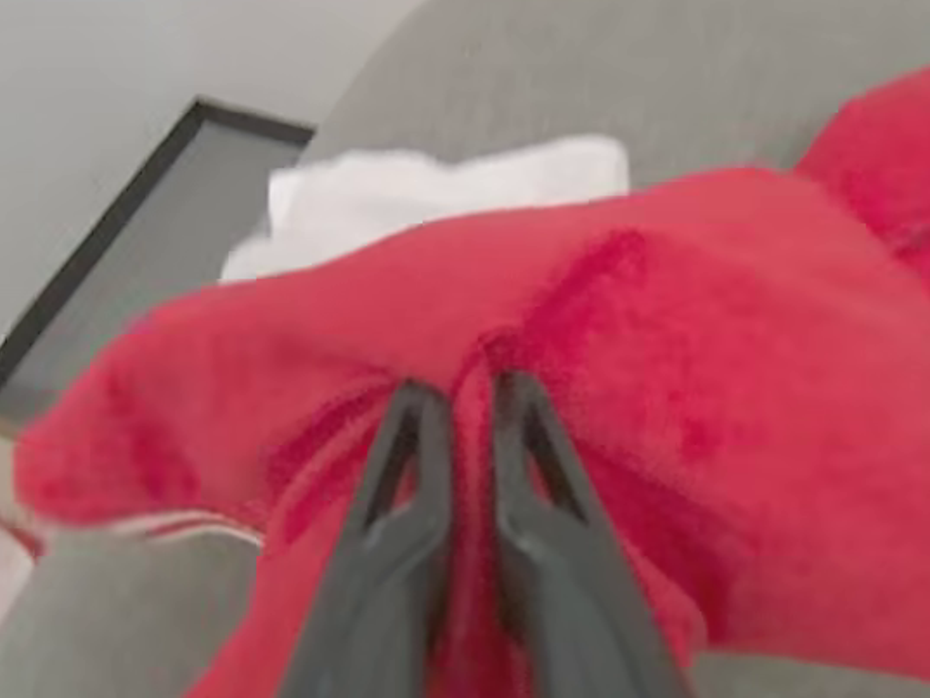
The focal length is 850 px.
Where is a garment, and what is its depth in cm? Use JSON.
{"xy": [350, 200], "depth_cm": 28.6}
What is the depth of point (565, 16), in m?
0.344
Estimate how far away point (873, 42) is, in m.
0.307
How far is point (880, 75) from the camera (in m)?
0.293
